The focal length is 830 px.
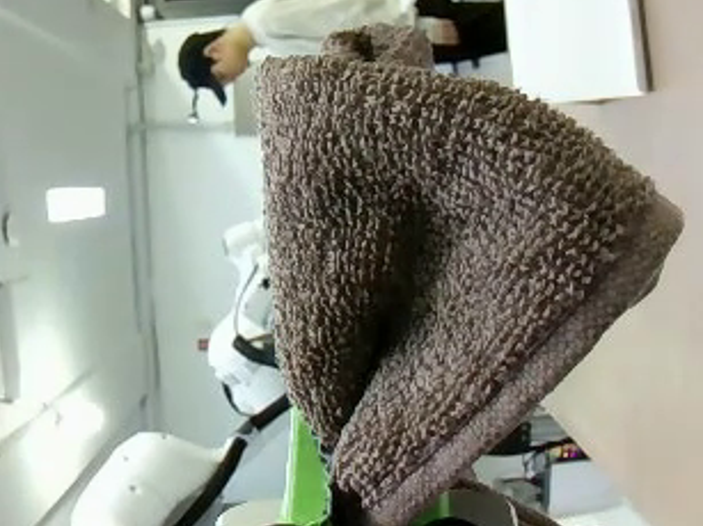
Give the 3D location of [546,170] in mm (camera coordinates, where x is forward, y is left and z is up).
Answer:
(113, -27, 12)

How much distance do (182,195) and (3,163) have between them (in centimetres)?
173.8

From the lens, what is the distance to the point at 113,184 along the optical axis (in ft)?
16.33

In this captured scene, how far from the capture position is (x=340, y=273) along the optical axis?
0.409ft

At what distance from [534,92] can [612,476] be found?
0.35 meters

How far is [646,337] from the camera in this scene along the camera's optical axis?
657 millimetres

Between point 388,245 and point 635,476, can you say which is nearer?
point 388,245

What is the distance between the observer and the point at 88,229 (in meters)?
4.45

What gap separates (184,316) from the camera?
16.988ft

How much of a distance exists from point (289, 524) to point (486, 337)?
0.04 metres

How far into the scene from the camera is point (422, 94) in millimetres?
116

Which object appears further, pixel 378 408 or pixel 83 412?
pixel 83 412

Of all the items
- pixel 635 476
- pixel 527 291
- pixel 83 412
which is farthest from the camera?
pixel 83 412

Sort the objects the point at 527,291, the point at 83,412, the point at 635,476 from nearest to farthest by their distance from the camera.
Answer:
the point at 527,291
the point at 635,476
the point at 83,412

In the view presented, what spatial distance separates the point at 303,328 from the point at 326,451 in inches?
0.78

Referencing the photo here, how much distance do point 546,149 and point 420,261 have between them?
0.080ft

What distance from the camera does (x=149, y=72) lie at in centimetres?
503.0

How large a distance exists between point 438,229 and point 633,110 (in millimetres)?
595

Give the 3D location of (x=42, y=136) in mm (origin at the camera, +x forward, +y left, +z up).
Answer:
(3877, 1512, 624)

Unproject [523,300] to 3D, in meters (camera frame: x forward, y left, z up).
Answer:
(0.114, -0.024, -0.005)

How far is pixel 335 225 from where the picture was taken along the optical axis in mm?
123

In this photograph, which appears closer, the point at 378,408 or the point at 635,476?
the point at 378,408

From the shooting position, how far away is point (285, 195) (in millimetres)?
125
